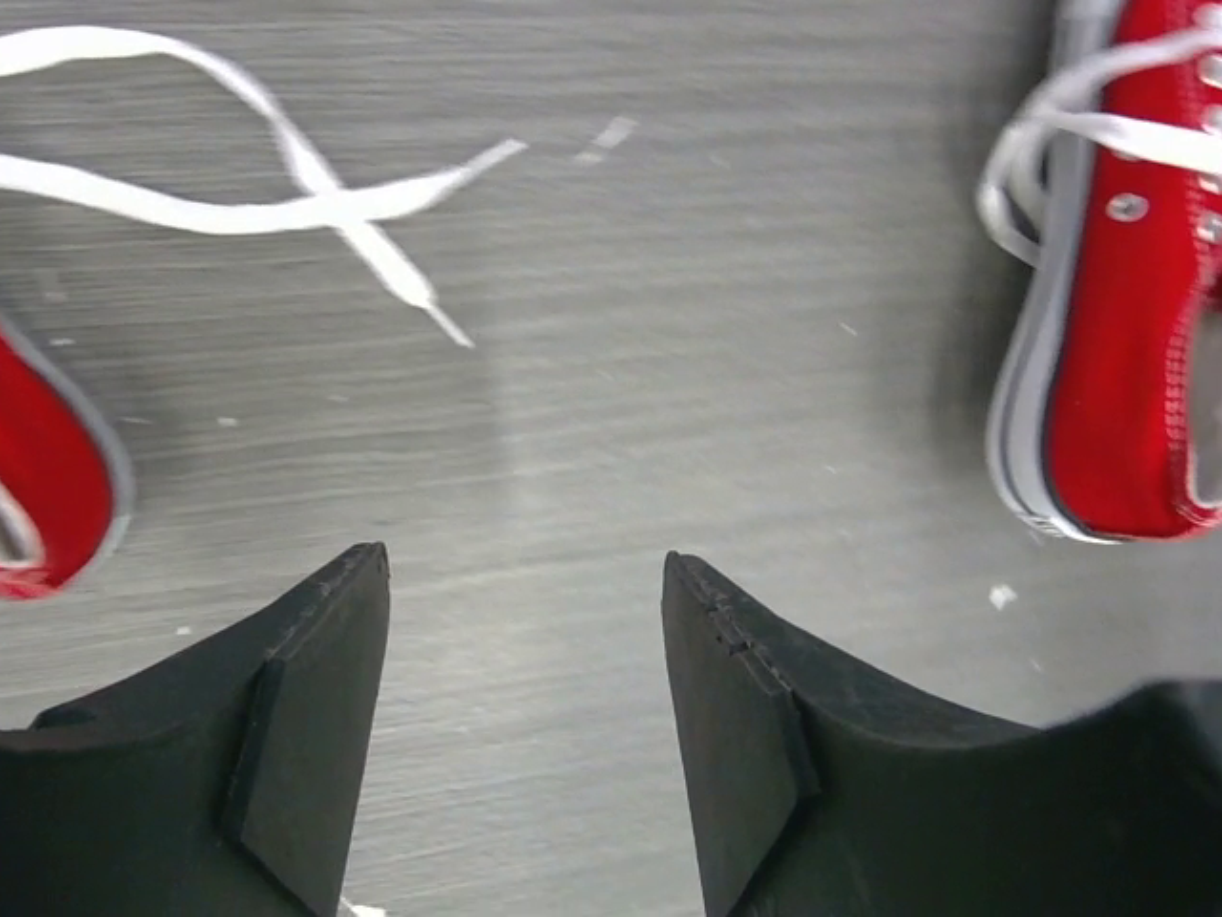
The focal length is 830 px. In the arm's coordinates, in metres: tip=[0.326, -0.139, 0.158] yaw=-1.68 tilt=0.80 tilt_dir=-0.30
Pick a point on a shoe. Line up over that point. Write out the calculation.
Shoe: pixel (1163, 167)
Where the gripper would land: (446, 478)
Error right in the image ≈ 0.213 m
Error up in the image ≈ 0.101 m
Image right, in the arm's axes = (cos(yaw), sin(yaw)) = (cos(-1.68), sin(-1.68)) = (-0.109, -0.994)
Image up, in the arm's axes = (-sin(yaw), cos(yaw)) = (0.994, -0.109)
Move = error right × image right + error up × image up = 0.213 × (-0.109, -0.994) + 0.101 × (0.994, -0.109) = (0.077, -0.223) m
Goal = tip + move = (0.326, -0.139) + (0.077, -0.223) = (0.403, -0.362) m
Length of the move = √(0.077² + (-0.223)²) = 0.236 m
Lined up already (within 0.02 m)? 0.236 ≥ 0.02, so no
